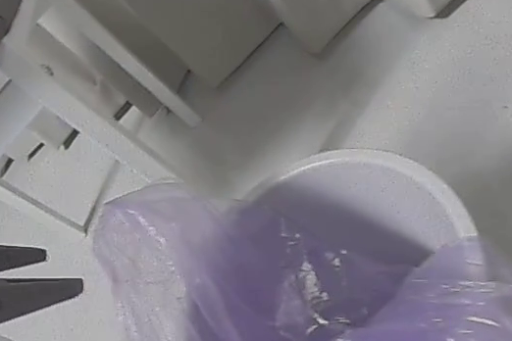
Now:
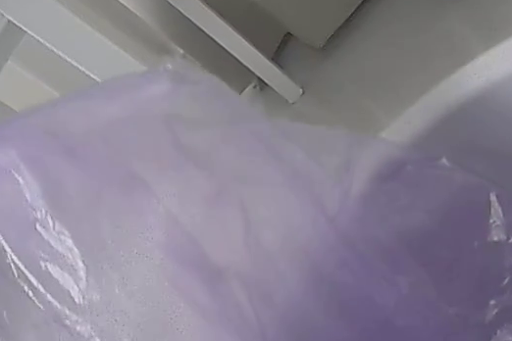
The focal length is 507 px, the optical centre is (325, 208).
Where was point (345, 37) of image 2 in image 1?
[234, 81]
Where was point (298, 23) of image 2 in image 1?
[198, 66]
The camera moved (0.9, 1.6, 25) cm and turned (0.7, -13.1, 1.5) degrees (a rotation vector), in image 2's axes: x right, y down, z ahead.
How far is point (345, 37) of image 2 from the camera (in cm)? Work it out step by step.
Same point in image 1: (234, 81)
Lens distortion: small
Without the rotation = (234, 81) rotated by (-0.7, 13.1, -1.5) degrees = (348, 90)
Shift in y = 90 - 37 = 53 px
Pixels from centre = 90 - 208 = -118 px
Depth = (focal length · move down - pixels from centre · move ahead) / shift = (507 · 1.6 - (-118) · 25) / 53 = (811.2 - (-2950)) / 53 = 3761.2 / 53 = 71.0 cm
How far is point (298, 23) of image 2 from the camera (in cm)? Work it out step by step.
Same point in image 1: (198, 66)
Lens distortion: too large to triangulate
Depth ≈ 68.6 cm
